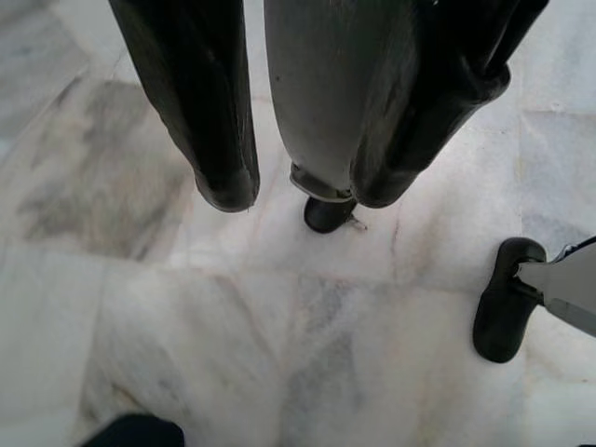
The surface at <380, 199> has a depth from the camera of 0.09 m.
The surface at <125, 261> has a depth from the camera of 0.56 m.
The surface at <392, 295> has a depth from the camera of 0.55 m.
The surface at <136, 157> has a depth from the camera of 0.59 m.
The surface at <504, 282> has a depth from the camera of 0.52 m.
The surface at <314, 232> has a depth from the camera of 0.57 m.
